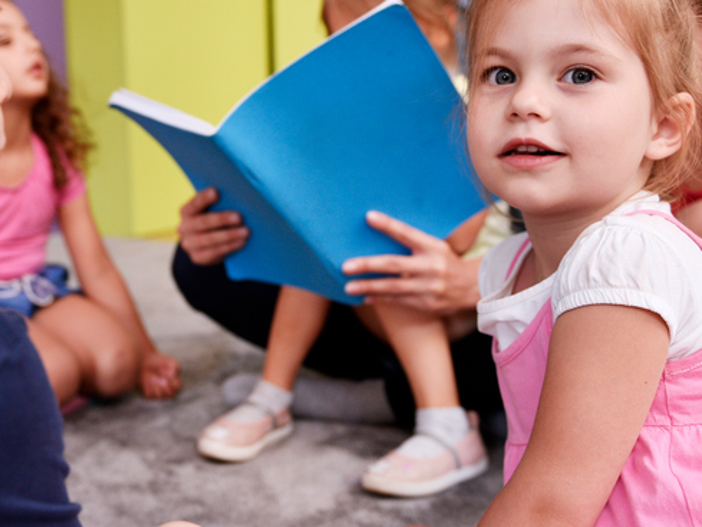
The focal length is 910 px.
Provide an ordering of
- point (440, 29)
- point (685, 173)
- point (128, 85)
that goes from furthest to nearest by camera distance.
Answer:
point (128, 85), point (440, 29), point (685, 173)

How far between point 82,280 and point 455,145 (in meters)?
0.78

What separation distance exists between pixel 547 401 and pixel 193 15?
2505 millimetres

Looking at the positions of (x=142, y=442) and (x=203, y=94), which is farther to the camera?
(x=203, y=94)

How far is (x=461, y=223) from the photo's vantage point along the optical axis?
1.07 meters

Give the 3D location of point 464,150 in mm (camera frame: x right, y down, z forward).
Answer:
(110, -112, 918)

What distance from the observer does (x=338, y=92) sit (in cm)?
93

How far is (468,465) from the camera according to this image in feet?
3.63

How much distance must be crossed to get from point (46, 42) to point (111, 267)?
4.45 ft

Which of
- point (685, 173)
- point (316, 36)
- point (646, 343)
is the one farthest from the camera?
point (316, 36)

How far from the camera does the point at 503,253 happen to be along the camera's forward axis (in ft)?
2.41

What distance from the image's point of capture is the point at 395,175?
3.33 feet

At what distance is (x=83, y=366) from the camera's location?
1323 millimetres

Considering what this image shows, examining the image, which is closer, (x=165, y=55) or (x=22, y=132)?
(x=22, y=132)

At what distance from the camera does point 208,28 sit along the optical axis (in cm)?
290

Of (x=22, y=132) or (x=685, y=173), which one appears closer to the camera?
(x=685, y=173)

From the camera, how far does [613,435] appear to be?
550 mm

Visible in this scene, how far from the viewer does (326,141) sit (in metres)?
0.97

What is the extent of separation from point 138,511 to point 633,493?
0.61 m

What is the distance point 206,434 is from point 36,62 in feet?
2.10

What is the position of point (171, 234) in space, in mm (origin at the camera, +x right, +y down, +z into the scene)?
(-580, -93, 2888)

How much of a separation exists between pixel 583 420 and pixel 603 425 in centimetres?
1

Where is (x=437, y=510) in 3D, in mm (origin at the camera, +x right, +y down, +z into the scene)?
(94, 274, 1027)
